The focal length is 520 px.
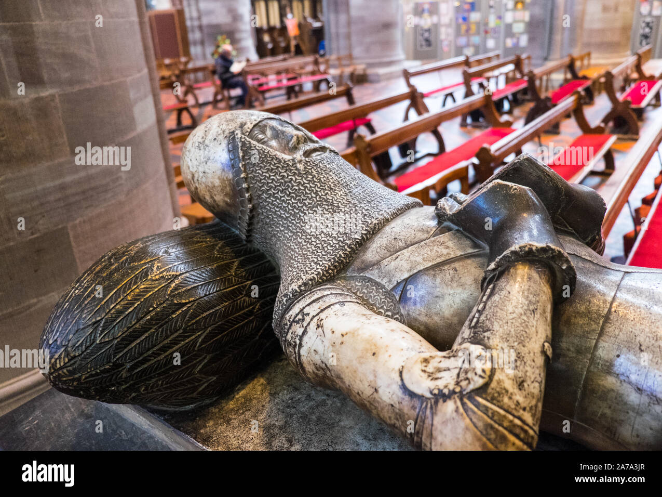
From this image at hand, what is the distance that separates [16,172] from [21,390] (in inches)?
42.7

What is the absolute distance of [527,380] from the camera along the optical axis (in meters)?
1.11

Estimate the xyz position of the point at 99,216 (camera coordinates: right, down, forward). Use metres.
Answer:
(-1.26, -0.17, 2.85)

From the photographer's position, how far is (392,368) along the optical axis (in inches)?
47.7

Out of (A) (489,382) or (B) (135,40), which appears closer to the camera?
(A) (489,382)

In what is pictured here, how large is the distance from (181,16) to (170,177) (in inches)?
510

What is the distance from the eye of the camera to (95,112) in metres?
2.76

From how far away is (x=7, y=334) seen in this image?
101 inches

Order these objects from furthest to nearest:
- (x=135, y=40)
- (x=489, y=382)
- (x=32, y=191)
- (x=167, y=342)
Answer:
1. (x=135, y=40)
2. (x=32, y=191)
3. (x=167, y=342)
4. (x=489, y=382)

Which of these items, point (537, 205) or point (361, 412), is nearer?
point (537, 205)

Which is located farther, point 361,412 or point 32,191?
point 32,191

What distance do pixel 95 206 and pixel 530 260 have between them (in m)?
2.35

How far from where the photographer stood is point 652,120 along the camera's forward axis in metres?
7.71

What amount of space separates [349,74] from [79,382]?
12.1 metres

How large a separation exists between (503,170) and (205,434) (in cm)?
129

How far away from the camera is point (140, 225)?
319 centimetres

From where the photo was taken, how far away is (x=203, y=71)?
44.1 ft

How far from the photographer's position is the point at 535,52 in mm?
12603

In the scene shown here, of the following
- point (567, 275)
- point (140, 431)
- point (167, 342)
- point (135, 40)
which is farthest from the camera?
point (135, 40)

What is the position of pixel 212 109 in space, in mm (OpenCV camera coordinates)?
(-2373, -2773, 10472)

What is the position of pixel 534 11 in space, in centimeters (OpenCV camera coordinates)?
(477, -557, 1230)

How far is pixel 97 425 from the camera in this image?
2.25 meters

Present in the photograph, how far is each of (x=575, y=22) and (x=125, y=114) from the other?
38.9 ft
